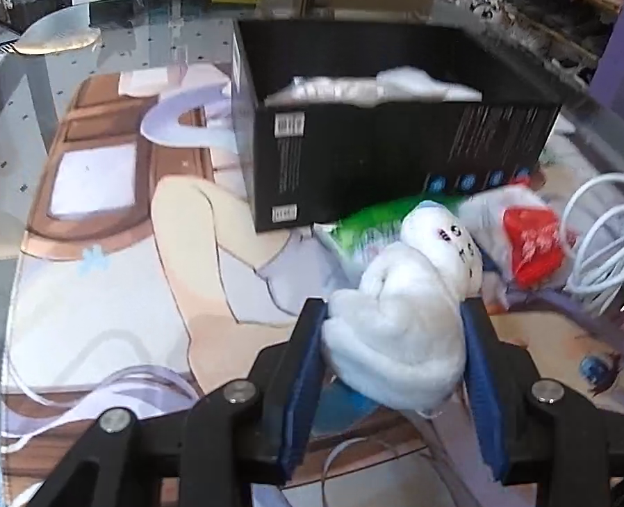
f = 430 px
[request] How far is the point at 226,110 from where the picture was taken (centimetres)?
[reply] Approximately 30.2 centimetres.
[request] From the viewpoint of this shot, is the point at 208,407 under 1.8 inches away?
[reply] No.
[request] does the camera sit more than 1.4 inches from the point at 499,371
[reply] Yes.
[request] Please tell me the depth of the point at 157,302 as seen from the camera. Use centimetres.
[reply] Looks like 19.0 centimetres.
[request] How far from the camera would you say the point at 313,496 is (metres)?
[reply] Its depth is about 0.139 metres.
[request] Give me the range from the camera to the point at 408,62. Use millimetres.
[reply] It's about 289 millimetres away.
